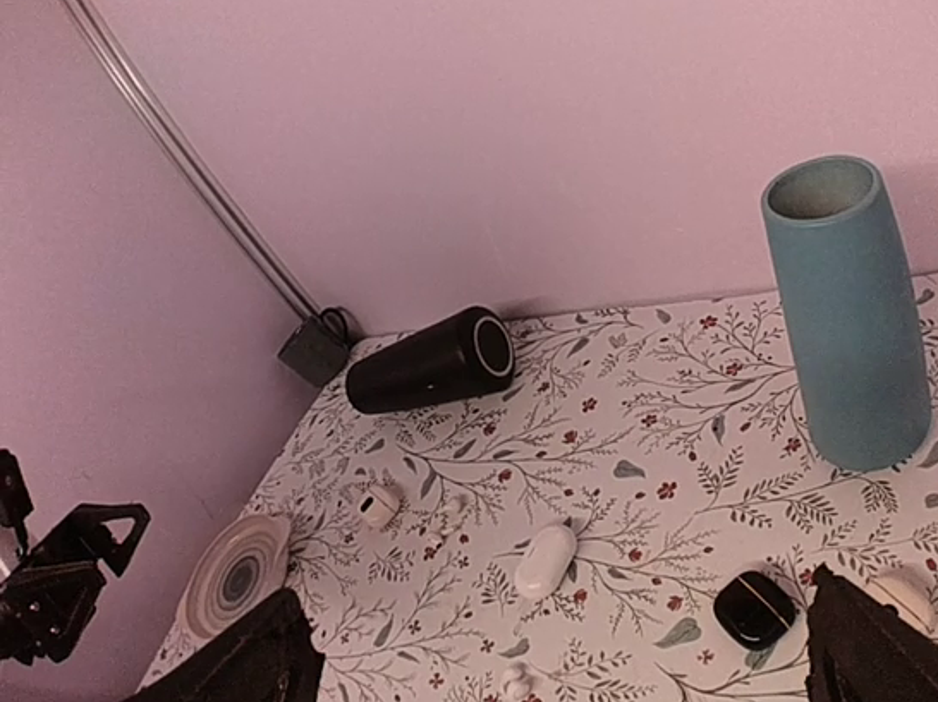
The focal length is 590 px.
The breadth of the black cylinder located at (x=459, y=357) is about 0.080m.
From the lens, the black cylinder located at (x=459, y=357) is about 0.603m away.
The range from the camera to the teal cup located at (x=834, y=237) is 0.271m.
